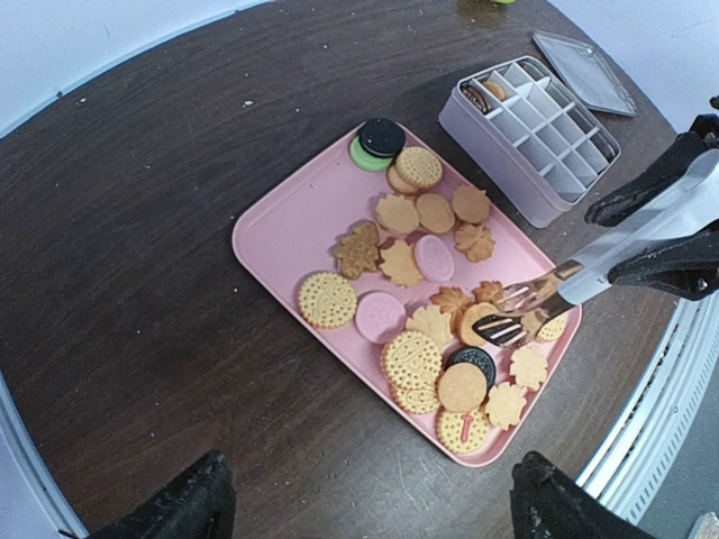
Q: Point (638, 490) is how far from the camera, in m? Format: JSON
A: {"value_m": 0.318}
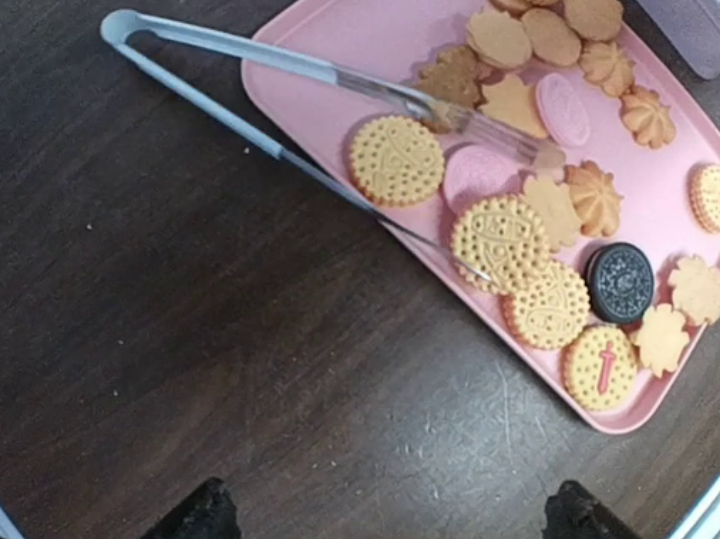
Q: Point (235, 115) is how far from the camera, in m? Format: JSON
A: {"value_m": 0.235}
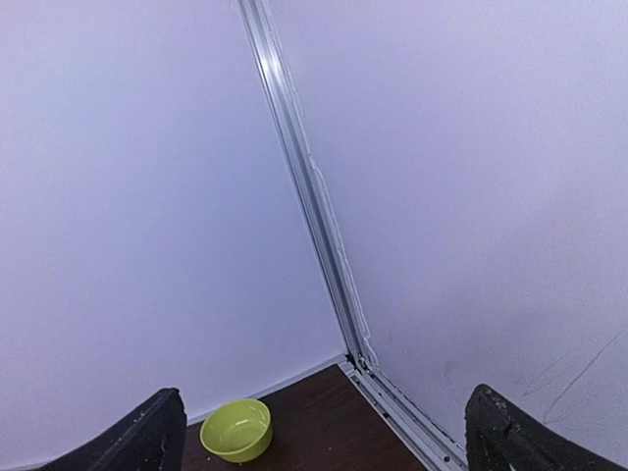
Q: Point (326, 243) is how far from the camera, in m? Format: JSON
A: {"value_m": 0.550}
